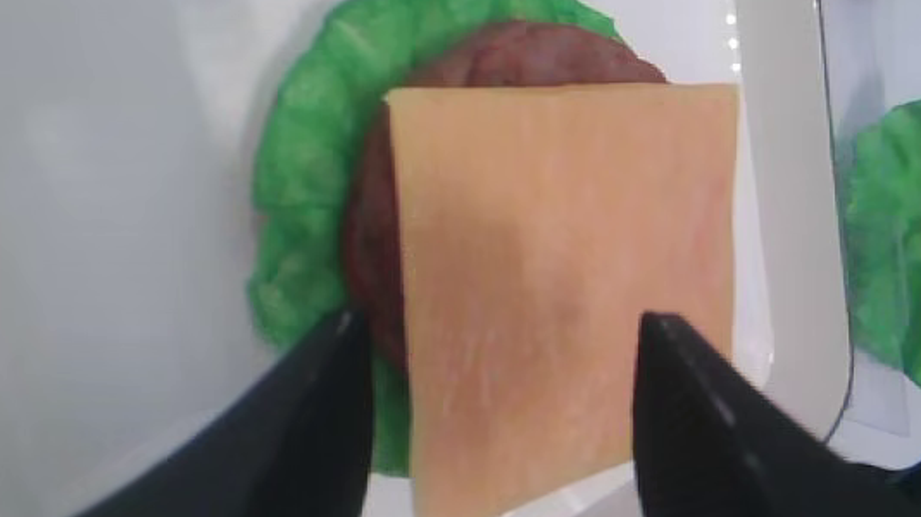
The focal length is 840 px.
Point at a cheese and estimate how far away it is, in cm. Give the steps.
Pixel: (564, 212)
Edge pixels: (562, 89), (585, 476)
Size in the image = √((585 - 562)² + (476 - 89)²) = 388 px
True size ≈ 8.1 cm
Distance = focal length · true size / size in the image = 840 · 8.1 / 388 = 17.5 cm
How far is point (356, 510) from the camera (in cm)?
10.9
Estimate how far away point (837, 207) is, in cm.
27.3
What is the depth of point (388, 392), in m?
0.19
